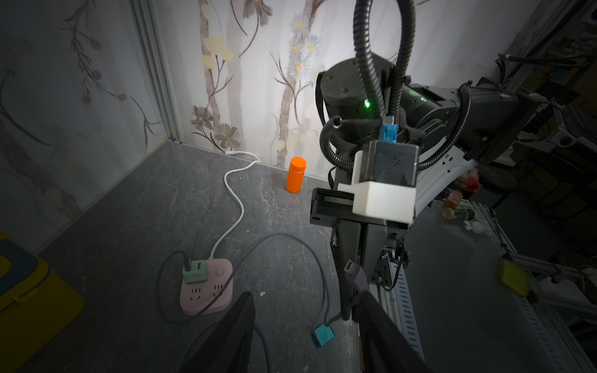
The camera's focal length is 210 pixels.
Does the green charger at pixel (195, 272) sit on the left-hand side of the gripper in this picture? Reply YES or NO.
YES.
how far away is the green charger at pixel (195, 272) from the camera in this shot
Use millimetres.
406
